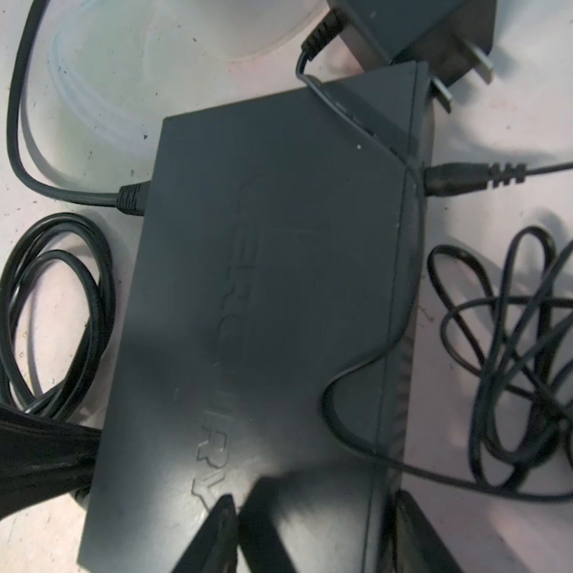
(1) If the switch at x=258, y=311 were slid straight toward the black plug at x=133, y=198, would it move right or left across the image?
Solution: Left.
(2) Which side of the black plug at x=133, y=198 would I tap, left or right as seen in the image, to move it closer to the switch at x=258, y=311?
Solution: Left.
(3) Assuming they are the same real size, which would fill less of this camera's frame, the black plug at x=133, y=198 or the switch at x=258, y=311?
Solution: The black plug.
(4) Suppose we store range-from-camera for the black plug at x=133, y=198 and the switch at x=258, y=311. Which gets the minimum of the two ranges, the switch at x=258, y=311 or the black plug at x=133, y=198?
Solution: The switch.
(5) Sweeping upward from the bottom border of the picture, would the switch at x=258, y=311 be reached after the power adapter at x=407, y=24?
Solution: No.
